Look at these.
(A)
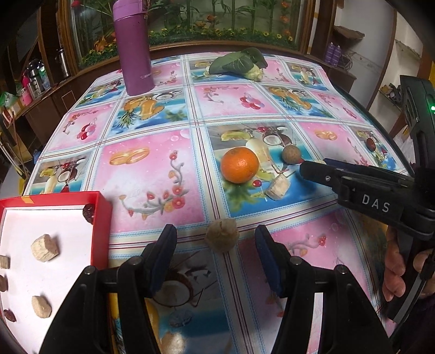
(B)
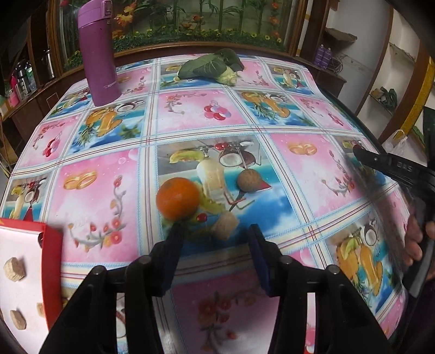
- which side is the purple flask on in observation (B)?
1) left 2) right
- 1)
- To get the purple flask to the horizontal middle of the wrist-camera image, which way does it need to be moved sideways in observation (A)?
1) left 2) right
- 2)
